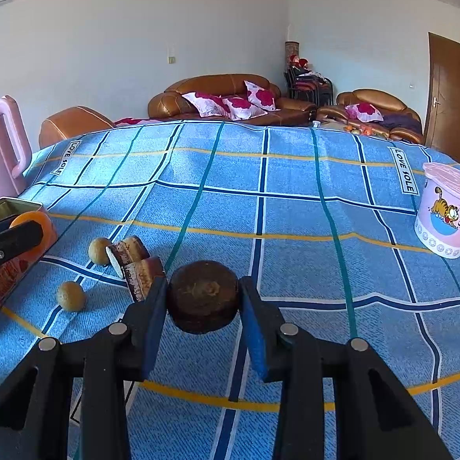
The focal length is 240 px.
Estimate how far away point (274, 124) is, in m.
2.388
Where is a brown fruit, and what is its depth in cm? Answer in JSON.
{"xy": [204, 296], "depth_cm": 10.1}
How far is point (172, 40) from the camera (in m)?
2.202
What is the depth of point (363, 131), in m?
1.477
